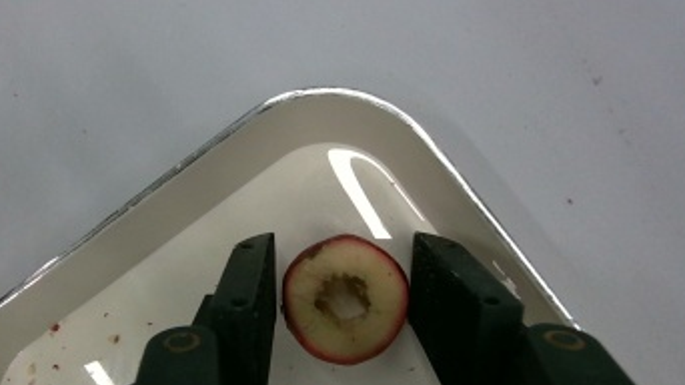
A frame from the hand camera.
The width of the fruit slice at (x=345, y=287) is 2.8 cm.
